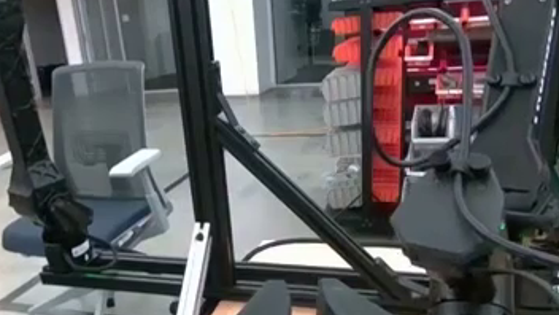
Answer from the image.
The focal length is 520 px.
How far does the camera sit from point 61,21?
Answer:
Approx. 193.9 inches
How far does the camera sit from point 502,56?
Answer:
Approx. 15.7 inches
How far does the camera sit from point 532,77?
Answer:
Approx. 14.9 inches
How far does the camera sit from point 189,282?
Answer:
Approx. 22.8 inches
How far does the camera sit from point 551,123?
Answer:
Approx. 15.5 inches
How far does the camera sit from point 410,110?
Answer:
Approx. 92.0 inches
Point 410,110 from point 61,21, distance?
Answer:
Approx. 152.2 inches
